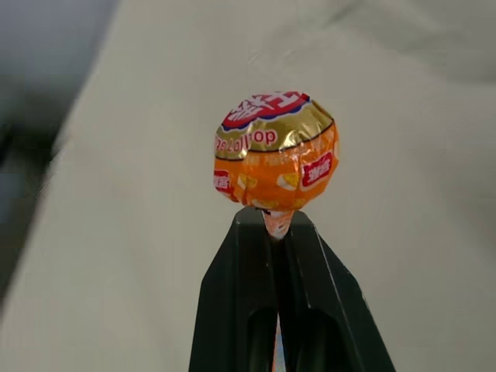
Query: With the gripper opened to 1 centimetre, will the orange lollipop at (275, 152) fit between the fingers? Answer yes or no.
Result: no
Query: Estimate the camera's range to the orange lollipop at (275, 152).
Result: 0.065 metres, roughly.
